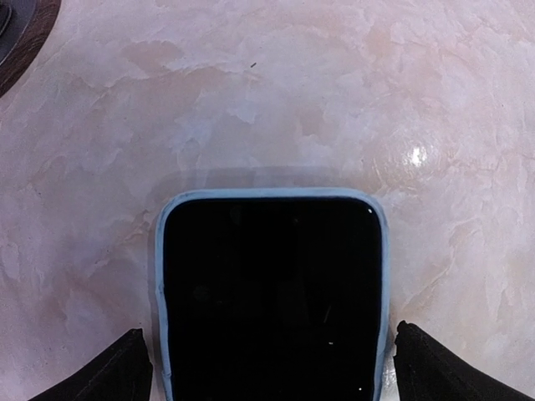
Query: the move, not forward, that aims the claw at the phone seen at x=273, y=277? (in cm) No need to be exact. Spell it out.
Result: Right by zero centimetres; up by two centimetres
